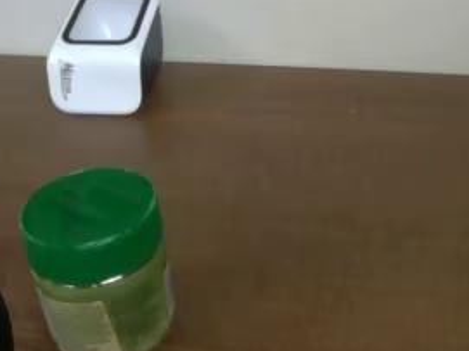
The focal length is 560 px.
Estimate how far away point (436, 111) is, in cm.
54.2
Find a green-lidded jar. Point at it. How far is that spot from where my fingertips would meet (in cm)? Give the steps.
Where the fingertips would meet: pixel (270, 332), depth ~ 9.5 cm
Green-lidded jar: pixel (90, 222), depth ~ 26.1 cm
Ahead = object depth - fingertip depth = 26.1 - 9.5 = 16.6 cm
Right of the fingertips ~ -8.4 cm
Down from the fingertips ~ 1.0 cm
Distance = sqrt(ahead**2 + right**2 + down**2) = sqrt(16.6**2 + (-8.4)**2 + 1.0**2) = 18.6 cm
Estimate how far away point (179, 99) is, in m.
0.573
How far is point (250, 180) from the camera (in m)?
0.442
